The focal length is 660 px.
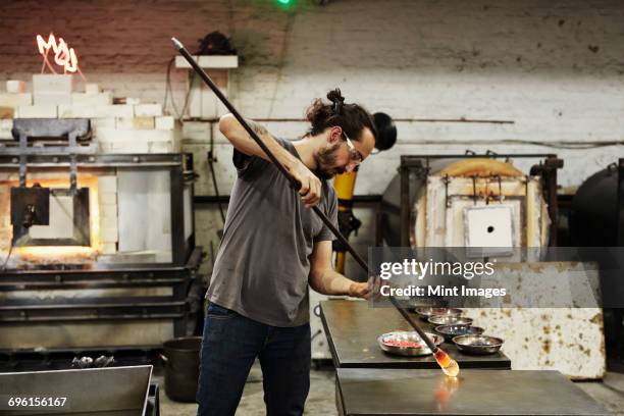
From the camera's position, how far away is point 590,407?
2008 millimetres

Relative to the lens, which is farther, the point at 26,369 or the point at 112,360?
the point at 26,369

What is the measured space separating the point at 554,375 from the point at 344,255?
3.67m

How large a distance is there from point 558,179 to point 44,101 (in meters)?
4.71

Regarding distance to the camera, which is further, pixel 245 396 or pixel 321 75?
pixel 321 75

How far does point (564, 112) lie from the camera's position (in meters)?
6.52

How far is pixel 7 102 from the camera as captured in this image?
5164mm

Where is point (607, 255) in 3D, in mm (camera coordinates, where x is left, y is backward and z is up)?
(-2524, -5672, -405)

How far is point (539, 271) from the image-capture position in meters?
5.14

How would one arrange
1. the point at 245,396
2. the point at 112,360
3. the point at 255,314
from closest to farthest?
the point at 255,314 → the point at 112,360 → the point at 245,396

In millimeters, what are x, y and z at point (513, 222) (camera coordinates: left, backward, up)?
(-1539, -5070, -113)

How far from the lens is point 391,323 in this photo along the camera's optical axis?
10.9 feet

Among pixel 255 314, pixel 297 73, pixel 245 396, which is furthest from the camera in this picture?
pixel 297 73

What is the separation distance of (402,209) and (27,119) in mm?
2974

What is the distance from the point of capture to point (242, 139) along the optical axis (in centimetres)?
239

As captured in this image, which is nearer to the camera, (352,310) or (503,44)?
(352,310)

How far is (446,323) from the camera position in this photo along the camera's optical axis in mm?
3332

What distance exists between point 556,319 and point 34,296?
4008mm

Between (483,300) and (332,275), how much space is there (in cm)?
268

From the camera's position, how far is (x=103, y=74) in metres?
6.21

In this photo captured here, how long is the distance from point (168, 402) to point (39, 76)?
106 inches

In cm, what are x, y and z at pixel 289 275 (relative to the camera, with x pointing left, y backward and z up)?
(9, -254, -26)

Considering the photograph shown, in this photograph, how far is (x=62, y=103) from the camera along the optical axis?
519 cm
